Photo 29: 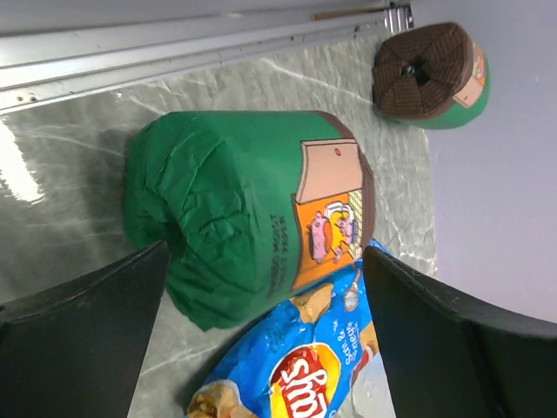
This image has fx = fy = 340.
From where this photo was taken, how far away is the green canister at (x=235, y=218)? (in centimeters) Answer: Approximately 13.9 centimetres.
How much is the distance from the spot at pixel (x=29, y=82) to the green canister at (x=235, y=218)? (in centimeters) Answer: Approximately 13.3 centimetres.
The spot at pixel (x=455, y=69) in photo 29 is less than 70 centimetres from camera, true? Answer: Yes.
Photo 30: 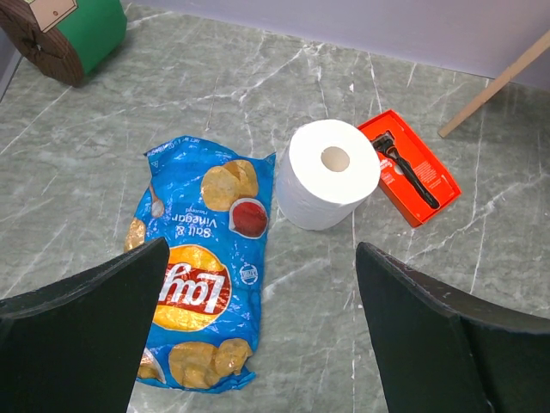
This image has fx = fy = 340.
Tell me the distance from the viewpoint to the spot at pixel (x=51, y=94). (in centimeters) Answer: Approximately 46.9 centimetres.
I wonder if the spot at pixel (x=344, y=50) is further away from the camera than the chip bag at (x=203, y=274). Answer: Yes.
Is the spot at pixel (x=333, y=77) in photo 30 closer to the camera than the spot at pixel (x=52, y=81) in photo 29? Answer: No.
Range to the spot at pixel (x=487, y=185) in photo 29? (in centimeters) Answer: Approximately 56.7 centimetres.
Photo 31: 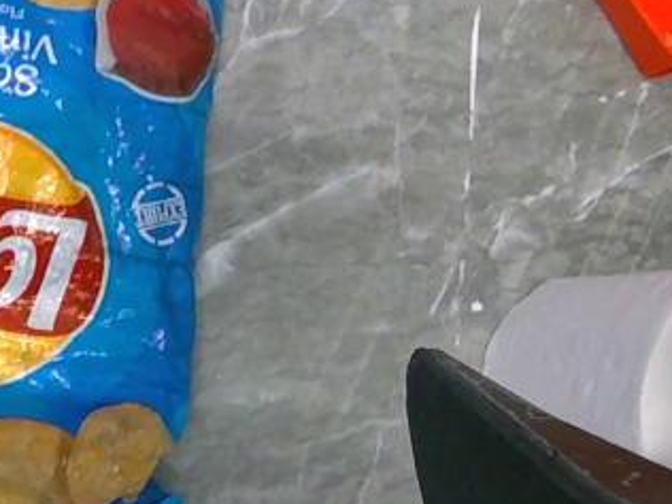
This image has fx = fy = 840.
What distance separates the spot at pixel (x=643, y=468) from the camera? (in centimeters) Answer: Approximately 9.6 centimetres.
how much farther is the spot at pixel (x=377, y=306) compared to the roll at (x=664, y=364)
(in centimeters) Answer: Approximately 7.6 centimetres.
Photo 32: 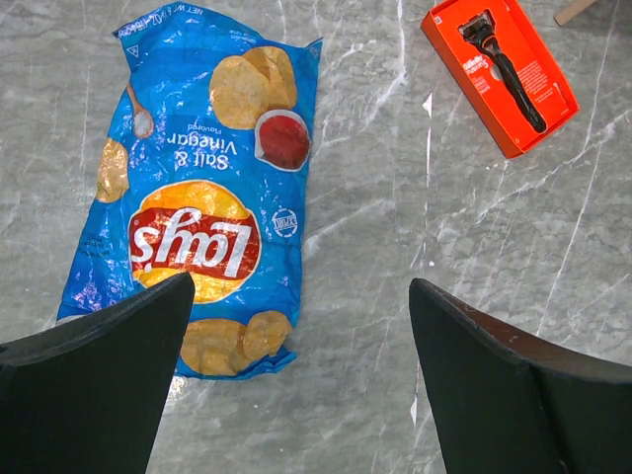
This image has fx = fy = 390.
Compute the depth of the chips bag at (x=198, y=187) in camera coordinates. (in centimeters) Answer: Approximately 29.8 centimetres.
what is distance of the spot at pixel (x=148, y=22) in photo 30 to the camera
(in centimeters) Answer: Approximately 54.4 centimetres.
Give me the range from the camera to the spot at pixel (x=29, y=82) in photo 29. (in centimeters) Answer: Approximately 17.2 centimetres.
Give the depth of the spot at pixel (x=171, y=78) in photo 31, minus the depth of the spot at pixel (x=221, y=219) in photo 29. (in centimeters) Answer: 17.8 centimetres.
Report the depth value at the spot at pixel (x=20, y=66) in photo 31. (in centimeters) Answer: Approximately 28.7 centimetres.
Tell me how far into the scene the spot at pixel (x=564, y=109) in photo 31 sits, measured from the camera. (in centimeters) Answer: Approximately 41.3 centimetres.
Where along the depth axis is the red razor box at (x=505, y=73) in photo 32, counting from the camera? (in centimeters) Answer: Approximately 40.0 centimetres.
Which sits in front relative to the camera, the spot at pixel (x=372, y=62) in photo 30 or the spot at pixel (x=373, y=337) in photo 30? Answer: The spot at pixel (x=373, y=337) in photo 30.
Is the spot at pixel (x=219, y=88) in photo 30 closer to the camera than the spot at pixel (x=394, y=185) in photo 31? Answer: No.
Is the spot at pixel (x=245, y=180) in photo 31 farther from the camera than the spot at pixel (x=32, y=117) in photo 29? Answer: Yes.
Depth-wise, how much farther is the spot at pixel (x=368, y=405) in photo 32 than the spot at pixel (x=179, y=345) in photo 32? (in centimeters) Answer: Approximately 21.3 centimetres.
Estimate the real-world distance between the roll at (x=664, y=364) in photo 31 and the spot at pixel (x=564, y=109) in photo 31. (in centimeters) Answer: Approximately 15.8 centimetres.
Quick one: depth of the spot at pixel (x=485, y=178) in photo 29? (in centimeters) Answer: Approximately 56.5 centimetres.
